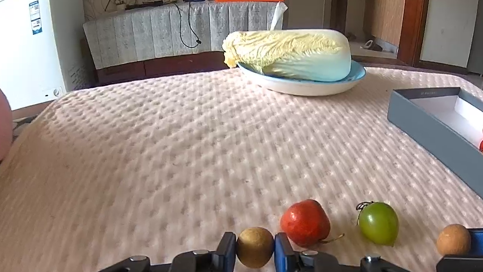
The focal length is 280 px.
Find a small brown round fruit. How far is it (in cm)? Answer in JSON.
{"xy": [254, 247], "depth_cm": 14.0}
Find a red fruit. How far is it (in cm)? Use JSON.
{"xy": [305, 222], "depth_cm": 17.5}
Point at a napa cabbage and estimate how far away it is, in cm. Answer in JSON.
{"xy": [289, 54], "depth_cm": 39.0}
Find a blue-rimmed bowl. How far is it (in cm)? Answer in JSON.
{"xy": [313, 87], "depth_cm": 36.0}
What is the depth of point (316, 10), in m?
1.895
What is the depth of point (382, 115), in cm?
35.3
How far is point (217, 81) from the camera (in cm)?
43.4
